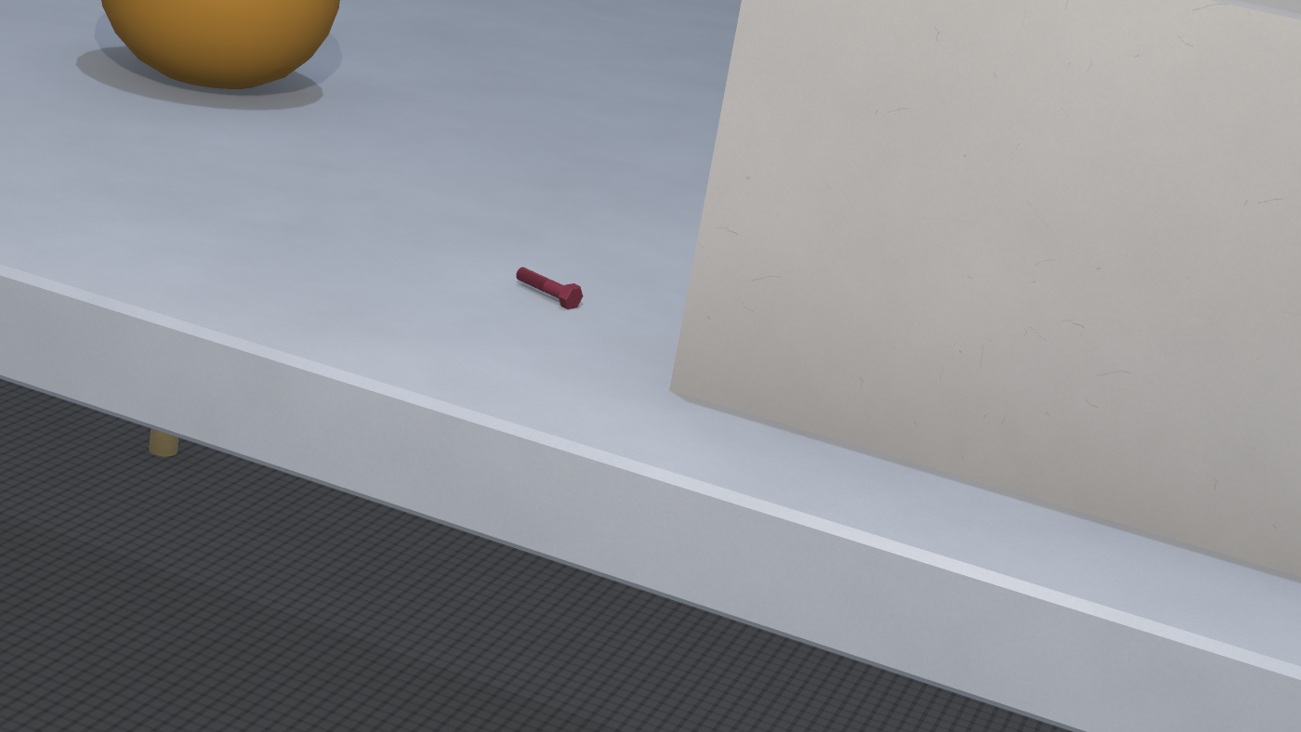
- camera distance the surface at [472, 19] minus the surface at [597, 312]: 36.2 centimeters.
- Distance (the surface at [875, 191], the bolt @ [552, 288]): 11.4 centimeters.
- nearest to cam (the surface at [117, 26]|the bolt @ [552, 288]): The bolt @ [552, 288].
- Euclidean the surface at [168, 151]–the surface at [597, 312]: 16.3 centimeters.
